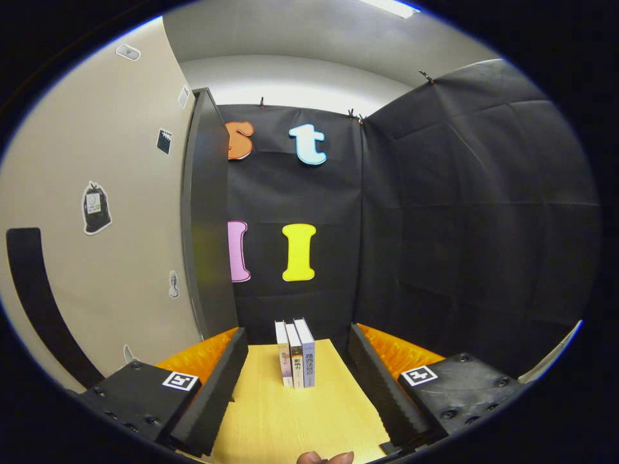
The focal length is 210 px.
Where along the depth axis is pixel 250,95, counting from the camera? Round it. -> Approximately 91 centimeters.
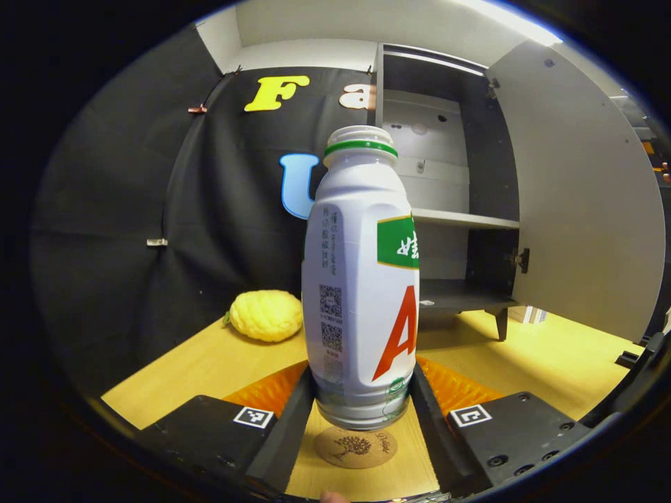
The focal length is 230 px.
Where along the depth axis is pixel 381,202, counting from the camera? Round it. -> Approximately 9 centimeters.
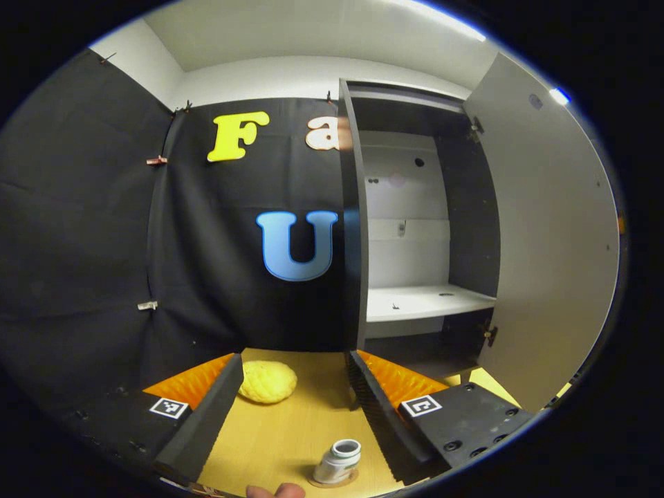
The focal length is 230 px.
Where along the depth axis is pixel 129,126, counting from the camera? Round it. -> Approximately 48 centimeters.
